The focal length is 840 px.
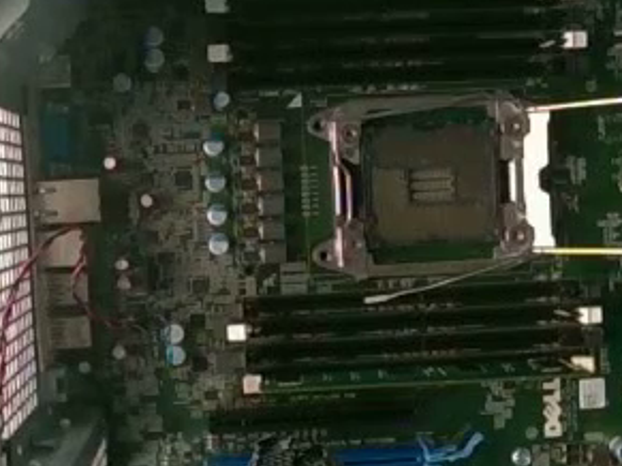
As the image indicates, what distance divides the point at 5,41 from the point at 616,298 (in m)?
0.277

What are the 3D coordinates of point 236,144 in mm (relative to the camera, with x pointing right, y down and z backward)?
(-32, -38, -355)

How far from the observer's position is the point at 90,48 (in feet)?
1.139

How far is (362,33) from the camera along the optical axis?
0.358 metres

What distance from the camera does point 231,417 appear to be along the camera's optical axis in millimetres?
358

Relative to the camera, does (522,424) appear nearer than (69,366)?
No

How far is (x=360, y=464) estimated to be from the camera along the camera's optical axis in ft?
1.198

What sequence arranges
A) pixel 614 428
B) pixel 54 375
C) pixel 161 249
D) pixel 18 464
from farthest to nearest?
pixel 614 428 > pixel 161 249 > pixel 54 375 > pixel 18 464

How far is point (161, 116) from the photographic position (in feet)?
1.154

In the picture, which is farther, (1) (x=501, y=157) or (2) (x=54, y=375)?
(1) (x=501, y=157)

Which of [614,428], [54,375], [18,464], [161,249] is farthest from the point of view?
[614,428]

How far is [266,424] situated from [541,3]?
0.214 m

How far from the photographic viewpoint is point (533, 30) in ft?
1.185

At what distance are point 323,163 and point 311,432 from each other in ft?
0.380

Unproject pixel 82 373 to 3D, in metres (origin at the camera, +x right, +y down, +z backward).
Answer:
(-0.095, 0.058, -0.346)

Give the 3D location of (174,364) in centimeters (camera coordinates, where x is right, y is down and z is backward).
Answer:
(-5.8, 5.5, -35.1)

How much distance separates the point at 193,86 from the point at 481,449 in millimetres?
201

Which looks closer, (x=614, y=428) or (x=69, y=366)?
(x=69, y=366)

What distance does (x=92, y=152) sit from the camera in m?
0.347

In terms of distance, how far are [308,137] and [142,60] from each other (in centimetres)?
7.7

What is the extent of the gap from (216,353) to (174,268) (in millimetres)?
41

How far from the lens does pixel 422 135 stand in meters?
0.362

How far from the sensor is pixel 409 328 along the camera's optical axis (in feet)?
1.194
